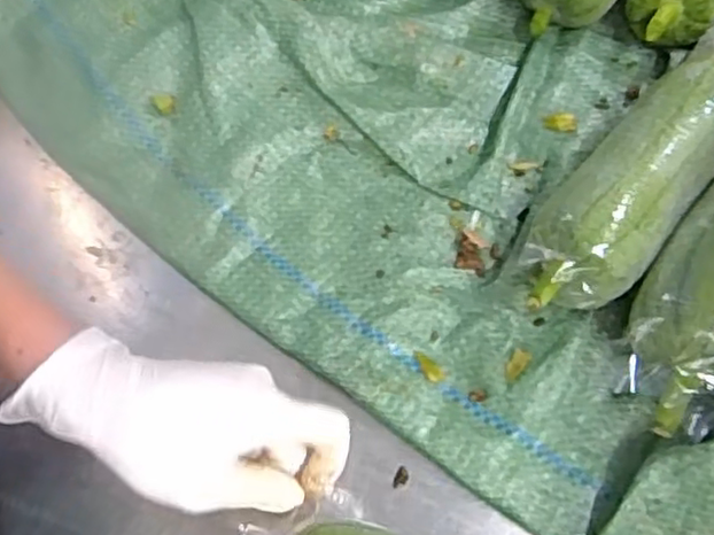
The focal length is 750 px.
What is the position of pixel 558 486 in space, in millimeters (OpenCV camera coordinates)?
(101, 109, 390)

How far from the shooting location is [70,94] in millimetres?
487

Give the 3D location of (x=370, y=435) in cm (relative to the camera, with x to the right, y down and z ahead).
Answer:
(0.7, 8.8, 40.7)

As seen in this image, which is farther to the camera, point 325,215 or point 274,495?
point 325,215

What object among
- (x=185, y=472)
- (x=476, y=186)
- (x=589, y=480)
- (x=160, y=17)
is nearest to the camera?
(x=185, y=472)

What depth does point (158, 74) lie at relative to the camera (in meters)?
0.49

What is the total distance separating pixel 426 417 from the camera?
399 millimetres

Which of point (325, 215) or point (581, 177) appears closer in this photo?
point (581, 177)

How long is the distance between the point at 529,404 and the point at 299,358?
125 mm

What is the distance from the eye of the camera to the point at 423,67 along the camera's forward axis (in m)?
0.49

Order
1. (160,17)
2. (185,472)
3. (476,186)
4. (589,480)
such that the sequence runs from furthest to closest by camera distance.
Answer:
1. (160,17)
2. (476,186)
3. (589,480)
4. (185,472)

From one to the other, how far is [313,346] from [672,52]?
1.013ft

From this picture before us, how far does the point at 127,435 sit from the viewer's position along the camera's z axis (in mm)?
334

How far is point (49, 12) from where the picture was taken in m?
0.51

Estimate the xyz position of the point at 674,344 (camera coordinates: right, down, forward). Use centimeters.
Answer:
(15.2, 3.6, 36.6)

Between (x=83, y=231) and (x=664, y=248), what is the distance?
33.6 centimetres

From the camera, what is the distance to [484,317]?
1.395ft

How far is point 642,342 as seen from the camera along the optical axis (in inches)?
14.68

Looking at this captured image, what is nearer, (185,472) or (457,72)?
(185,472)

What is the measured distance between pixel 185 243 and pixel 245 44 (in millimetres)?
143

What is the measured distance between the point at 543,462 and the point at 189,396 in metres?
0.18

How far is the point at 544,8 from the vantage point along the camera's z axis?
0.49 m

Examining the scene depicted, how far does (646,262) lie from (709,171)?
2.76 inches
